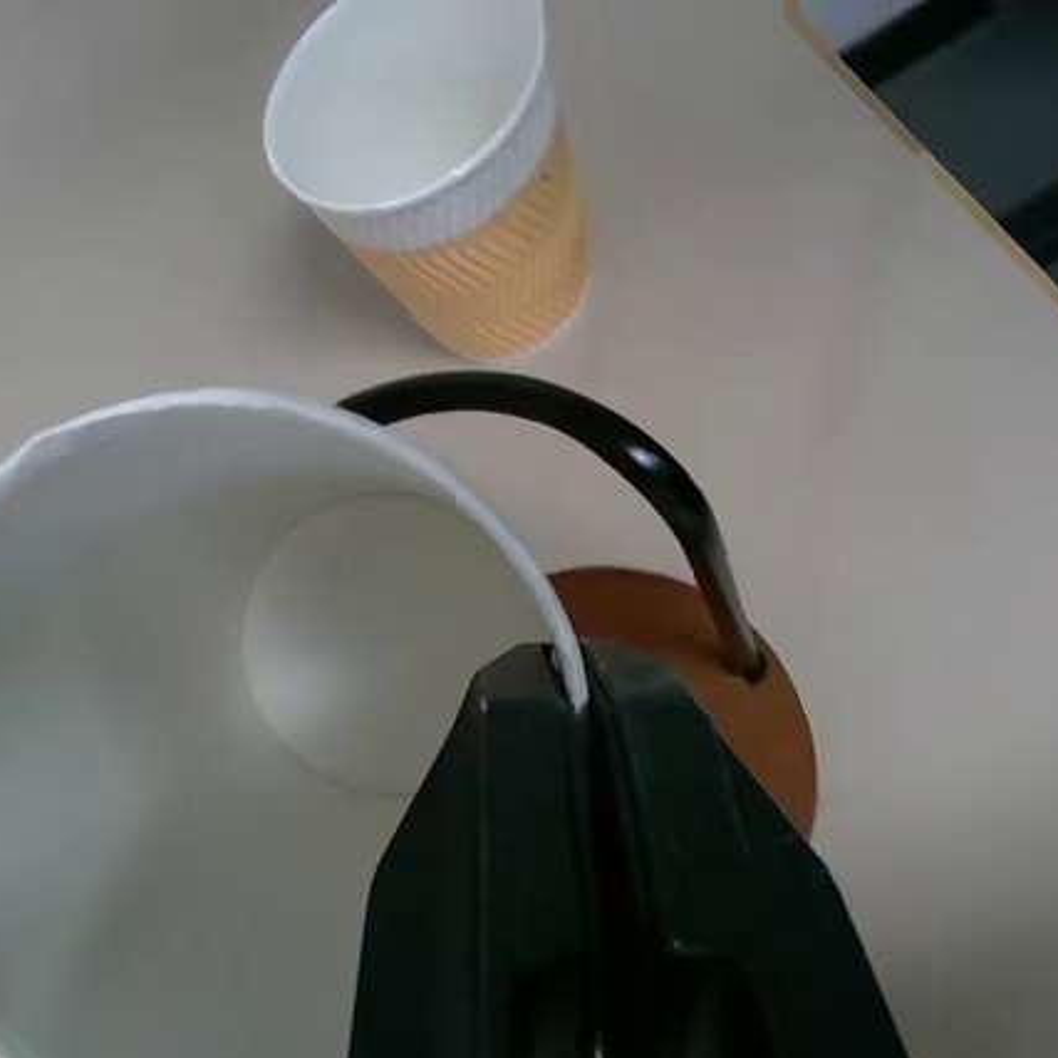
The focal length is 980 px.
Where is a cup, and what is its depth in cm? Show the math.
Position in the image: (415, 130)
Endpoints: (281, 179), (576, 179)
Size in the image = 576 - 281 = 295 px
Actual size ≈ 7.3 cm
Distance = focal length * actual size / size in the image = 980 * 7.3 / 295 = 24.3 cm
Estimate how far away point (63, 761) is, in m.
0.115
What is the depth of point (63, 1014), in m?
0.095
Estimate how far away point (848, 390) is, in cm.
25.3
